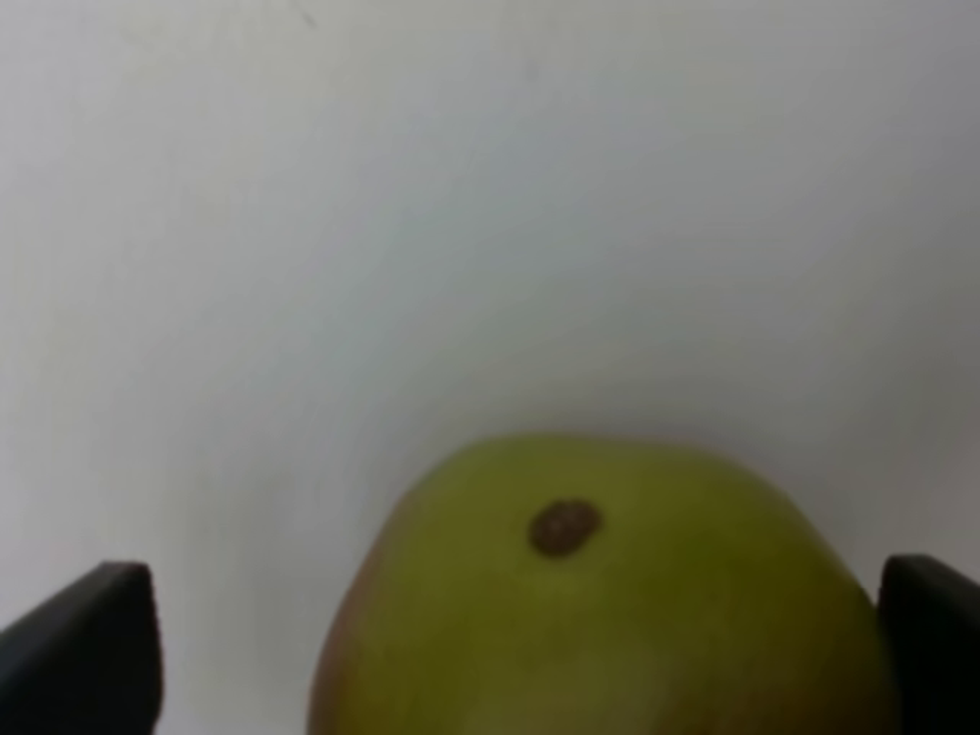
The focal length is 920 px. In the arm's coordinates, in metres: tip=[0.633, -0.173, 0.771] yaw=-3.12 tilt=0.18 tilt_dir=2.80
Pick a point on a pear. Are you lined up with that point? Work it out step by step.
Pear: pixel (597, 599)
Going straight down, the gripper lands at: (484, 483)
Offset right in the image ≈ 0.003 m
Offset up in the image ≈ 0.018 m (measured in the arm's xy plane; from this camera angle, the point appears below the landing spot)
Image right, in the arm's axes = (cos(yaw), sin(yaw)) = (cos(-3.12), sin(-3.12)) = (-1.000, -0.022)
Image up, in the arm's axes = (-sin(yaw), cos(yaw)) = (0.022, -1.000)
Move = offset right × image right + offset up × image up = 0.003 × (-1.000, -0.022) + 0.018 × (0.022, -1.000) = (-0.003, -0.018) m
Goal = tip + move = (0.633, -0.173) + (-0.003, -0.018) = (0.630, -0.191) m
Distance to move = √((-0.003)² + (-0.018)²) = 0.018 m
Lined up (within 0.02 m)? 0.018 < 0.02, so yes
